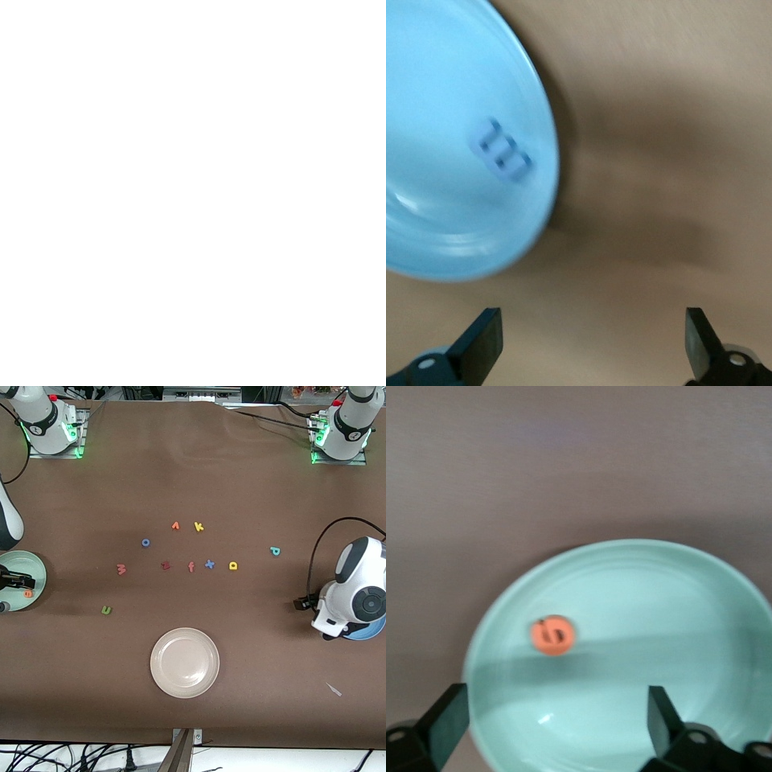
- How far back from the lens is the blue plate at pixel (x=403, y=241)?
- Around 22.6 centimetres.
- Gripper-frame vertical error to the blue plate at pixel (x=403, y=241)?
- You need 2.4 centimetres up.
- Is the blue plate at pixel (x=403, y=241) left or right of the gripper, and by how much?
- From here, 14.4 centimetres left.
